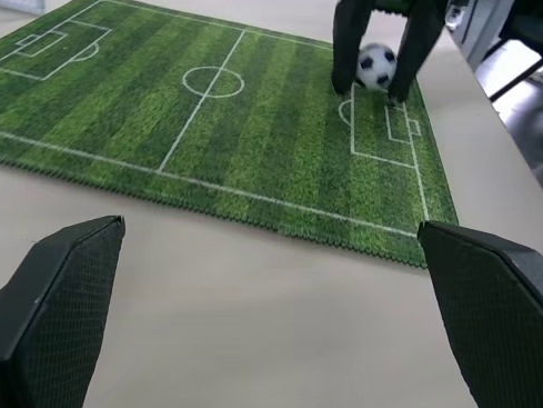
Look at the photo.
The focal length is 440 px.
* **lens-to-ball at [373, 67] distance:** 9 inches.
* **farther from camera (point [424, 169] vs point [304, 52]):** Point [304, 52].
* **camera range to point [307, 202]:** 7 inches.
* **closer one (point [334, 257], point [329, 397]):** Point [329, 397].
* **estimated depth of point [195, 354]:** 5 inches.
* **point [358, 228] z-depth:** 7 inches.
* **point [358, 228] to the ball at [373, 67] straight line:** 4 inches.
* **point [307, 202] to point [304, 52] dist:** 6 inches.
